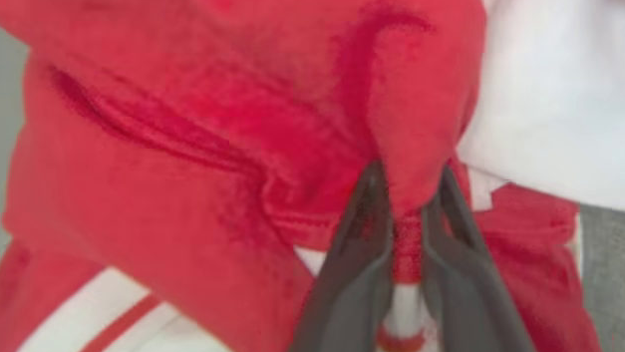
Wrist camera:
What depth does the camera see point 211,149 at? About 105mm.
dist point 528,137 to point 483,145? About 10mm.
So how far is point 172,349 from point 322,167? About 49mm.
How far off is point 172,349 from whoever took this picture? About 111mm.
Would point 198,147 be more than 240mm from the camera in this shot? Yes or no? No.
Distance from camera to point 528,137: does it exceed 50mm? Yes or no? Yes.
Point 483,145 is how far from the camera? About 99mm.
